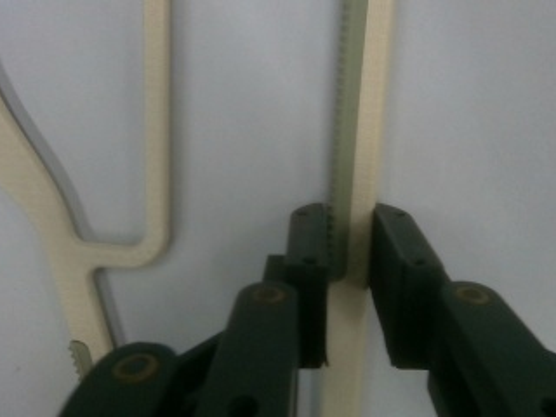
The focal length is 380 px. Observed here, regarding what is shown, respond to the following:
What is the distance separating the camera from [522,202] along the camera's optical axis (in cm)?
10.2

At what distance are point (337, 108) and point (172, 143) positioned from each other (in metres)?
0.042

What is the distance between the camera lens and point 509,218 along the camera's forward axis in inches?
4.05

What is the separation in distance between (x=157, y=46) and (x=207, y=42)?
0.013m

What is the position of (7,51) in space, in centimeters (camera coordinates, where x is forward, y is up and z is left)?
(9.0, 3.5, 6.0)

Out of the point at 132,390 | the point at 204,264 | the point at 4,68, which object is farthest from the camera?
the point at 204,264

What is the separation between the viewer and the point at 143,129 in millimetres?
92

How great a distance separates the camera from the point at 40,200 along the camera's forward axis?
0.297ft

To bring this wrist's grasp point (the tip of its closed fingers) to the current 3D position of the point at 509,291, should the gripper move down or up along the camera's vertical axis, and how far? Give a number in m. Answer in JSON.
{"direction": "down", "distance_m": 0.018}

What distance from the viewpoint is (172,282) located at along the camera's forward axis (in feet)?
0.358

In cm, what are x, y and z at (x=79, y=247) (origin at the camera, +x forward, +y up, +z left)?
(9.4, -0.9, 4.7)

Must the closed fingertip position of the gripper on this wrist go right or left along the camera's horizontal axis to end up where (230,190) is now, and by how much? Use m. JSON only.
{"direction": "left", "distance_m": 0.032}

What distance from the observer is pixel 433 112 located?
98 millimetres

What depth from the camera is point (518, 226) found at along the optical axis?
103mm

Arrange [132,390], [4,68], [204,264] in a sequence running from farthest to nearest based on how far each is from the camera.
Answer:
[204,264]
[4,68]
[132,390]

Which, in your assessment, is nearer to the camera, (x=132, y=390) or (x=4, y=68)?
(x=132, y=390)

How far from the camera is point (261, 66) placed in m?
0.096

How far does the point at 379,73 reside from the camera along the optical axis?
8.2cm

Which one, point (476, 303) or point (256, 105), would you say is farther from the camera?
point (256, 105)

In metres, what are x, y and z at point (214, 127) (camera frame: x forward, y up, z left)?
(0.098, 0.021, 0.016)

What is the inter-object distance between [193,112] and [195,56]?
0.014 m

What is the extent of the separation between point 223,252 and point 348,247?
0.117 feet

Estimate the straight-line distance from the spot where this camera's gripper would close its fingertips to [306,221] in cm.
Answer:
3.1

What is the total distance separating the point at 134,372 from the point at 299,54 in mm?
80

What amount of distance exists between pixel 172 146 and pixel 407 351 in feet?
0.236

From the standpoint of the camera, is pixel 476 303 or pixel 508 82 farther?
pixel 508 82

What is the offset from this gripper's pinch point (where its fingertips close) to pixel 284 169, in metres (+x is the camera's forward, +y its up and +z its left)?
(-0.010, 0.017, 0.017)
